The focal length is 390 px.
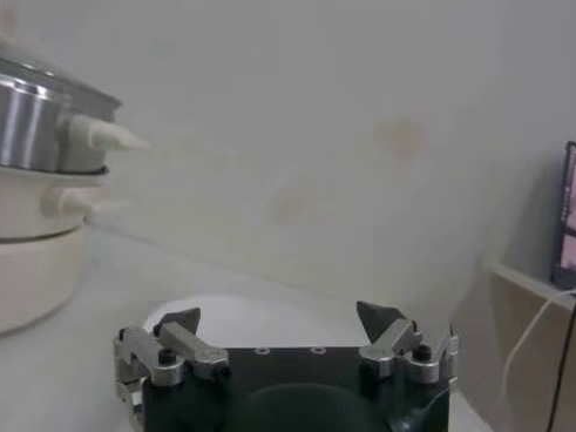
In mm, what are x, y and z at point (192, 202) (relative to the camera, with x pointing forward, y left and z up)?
(706, 176, 25)

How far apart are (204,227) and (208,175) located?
0.314 feet

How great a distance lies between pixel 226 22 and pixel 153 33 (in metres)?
0.132

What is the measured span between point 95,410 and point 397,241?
1.962 feet

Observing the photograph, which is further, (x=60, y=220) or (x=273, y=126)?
(x=273, y=126)

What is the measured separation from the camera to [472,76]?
2.370ft

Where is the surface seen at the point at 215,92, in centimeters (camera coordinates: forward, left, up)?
(68.8, 13.1, 22.1)

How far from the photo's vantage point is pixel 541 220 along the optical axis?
769 millimetres

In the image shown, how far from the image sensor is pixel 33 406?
0.850ft

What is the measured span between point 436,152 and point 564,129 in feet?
0.800

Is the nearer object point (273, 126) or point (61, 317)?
point (61, 317)

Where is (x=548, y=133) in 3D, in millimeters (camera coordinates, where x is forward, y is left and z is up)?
(749, -484, 154)

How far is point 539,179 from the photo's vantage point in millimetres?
759

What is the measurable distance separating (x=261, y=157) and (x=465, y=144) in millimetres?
379

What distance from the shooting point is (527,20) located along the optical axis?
71.8 cm

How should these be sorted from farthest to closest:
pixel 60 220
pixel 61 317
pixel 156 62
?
1. pixel 156 62
2. pixel 61 317
3. pixel 60 220

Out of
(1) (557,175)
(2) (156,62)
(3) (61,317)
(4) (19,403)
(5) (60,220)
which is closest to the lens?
(4) (19,403)

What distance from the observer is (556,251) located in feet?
2.219

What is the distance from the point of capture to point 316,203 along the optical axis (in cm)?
72.7

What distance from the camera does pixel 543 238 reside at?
77.3cm

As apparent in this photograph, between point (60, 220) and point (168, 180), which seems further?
point (168, 180)

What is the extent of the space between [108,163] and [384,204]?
51.5 centimetres

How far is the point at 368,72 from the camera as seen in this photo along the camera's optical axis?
0.706 m
